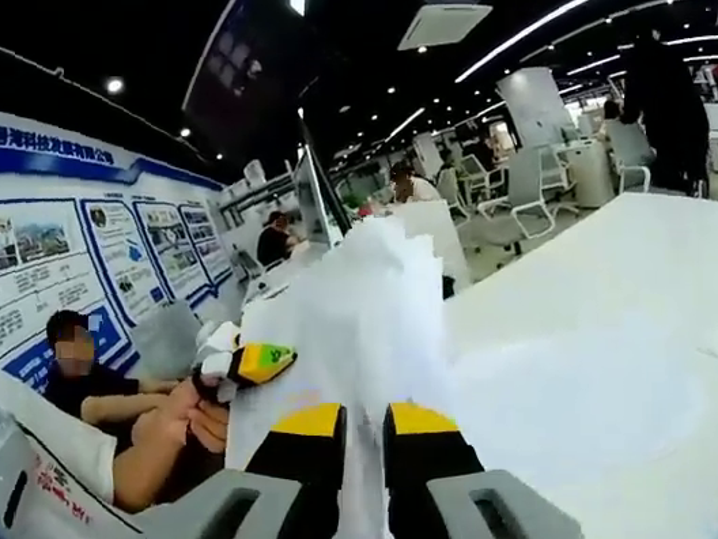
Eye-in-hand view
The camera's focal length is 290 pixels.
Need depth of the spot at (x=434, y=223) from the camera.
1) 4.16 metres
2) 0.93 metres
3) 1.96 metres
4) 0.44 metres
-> 3
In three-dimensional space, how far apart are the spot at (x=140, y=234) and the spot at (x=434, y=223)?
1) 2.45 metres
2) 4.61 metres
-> 1
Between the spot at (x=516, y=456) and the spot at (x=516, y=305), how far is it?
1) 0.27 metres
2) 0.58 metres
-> 1
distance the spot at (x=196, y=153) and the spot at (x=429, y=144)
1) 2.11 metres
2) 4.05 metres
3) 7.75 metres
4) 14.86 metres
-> 2
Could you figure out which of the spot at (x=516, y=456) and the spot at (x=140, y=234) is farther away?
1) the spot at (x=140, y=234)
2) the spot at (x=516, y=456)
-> 1
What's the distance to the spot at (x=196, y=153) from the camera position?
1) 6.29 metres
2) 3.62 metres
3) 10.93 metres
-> 2
